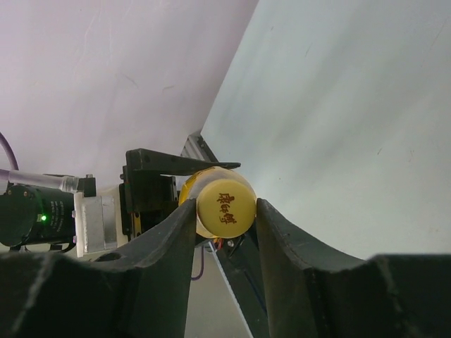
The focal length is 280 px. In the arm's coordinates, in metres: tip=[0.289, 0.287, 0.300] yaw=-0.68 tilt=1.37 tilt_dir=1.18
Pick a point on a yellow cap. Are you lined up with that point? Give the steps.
Yellow cap: pixel (226, 202)
Where the gripper would land if it went straight down: (434, 233)
Offset right in the picture ≈ 0.009 m, ignoring height (the point only appears left of the landing spot because of the viewpoint)
Offset up in the picture ≈ -0.003 m
Picture right, in the arm's axes = (cos(yaw), sin(yaw)) = (cos(-0.68), sin(-0.68)) = (0.778, -0.629)
Picture up, in the arm's axes = (-sin(yaw), cos(yaw)) = (0.629, 0.778)
Move = offset right × picture right + offset up × picture up = 0.009 × (0.778, -0.629) + (-0.003) × (0.629, 0.778) = (0.005, -0.008) m
Target = tip + move = (0.289, 0.287) + (0.005, -0.008) = (0.294, 0.279) m
Distance to move = √(0.005² + (-0.008)²) = 0.009 m
Lined up (within 0.02 m)? 0.009 < 0.02, so yes
